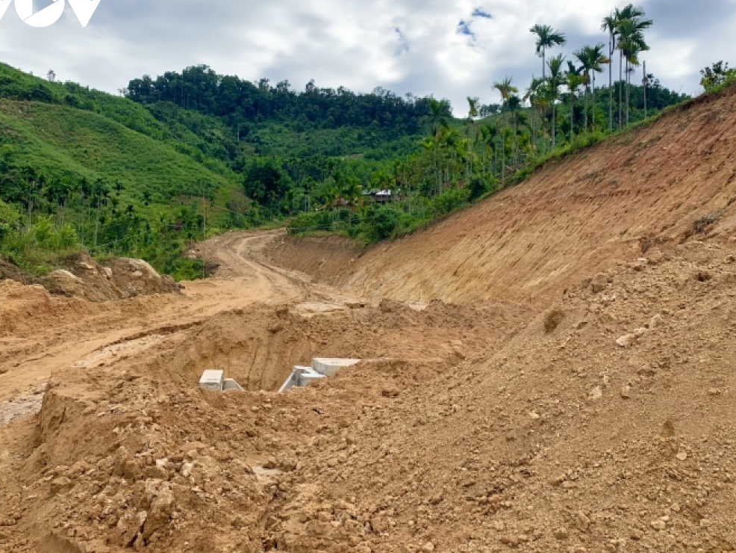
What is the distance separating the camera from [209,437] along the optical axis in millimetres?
6374

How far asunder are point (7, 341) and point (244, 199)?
4968 centimetres

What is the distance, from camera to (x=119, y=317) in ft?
53.7

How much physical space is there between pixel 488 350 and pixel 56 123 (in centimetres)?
6671

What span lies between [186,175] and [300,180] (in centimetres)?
1230

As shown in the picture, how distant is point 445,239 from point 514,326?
14.2m

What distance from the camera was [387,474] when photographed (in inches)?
193

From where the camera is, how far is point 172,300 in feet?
65.4

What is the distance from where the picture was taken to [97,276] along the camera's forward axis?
1968 cm

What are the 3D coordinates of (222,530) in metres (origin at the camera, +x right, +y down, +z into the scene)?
(-1.11, 1.94, 4.37)

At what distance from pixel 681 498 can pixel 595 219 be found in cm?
1601

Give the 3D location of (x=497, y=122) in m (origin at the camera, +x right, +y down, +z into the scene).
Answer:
(8.94, -10.56, 39.14)

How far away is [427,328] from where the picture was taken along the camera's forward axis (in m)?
12.1

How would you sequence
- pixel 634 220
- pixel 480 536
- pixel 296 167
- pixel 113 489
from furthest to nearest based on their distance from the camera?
pixel 296 167
pixel 634 220
pixel 113 489
pixel 480 536

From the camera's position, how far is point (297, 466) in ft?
19.0

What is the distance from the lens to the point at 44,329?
1459 centimetres

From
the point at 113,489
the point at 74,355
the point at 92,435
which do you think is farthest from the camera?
the point at 74,355

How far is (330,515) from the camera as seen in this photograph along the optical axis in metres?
4.47

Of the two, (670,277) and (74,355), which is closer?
(670,277)

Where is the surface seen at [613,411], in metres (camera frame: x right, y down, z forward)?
(1.92, 1.05, 4.40)

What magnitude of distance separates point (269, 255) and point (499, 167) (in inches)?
723

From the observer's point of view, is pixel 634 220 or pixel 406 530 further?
pixel 634 220

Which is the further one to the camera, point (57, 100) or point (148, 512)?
point (57, 100)
